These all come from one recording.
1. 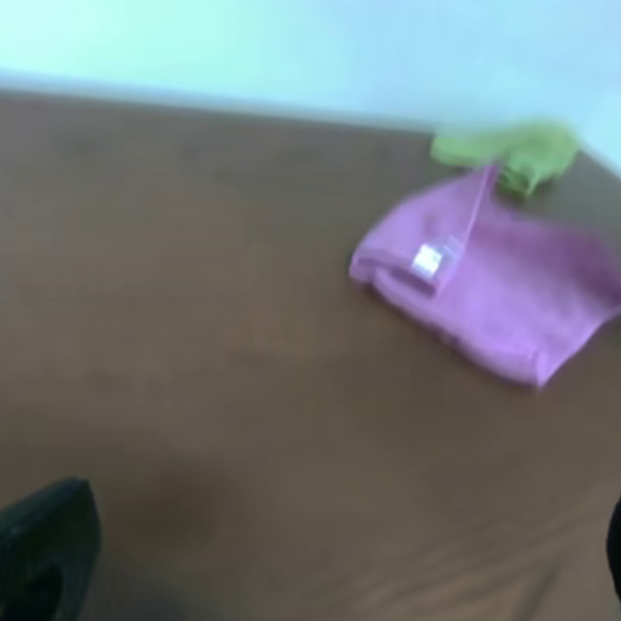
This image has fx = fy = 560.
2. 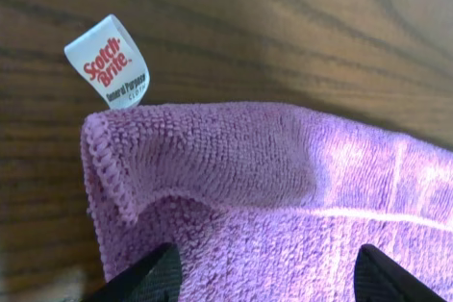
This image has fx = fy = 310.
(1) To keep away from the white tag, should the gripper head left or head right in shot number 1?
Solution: left
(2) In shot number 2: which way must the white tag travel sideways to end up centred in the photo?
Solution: right
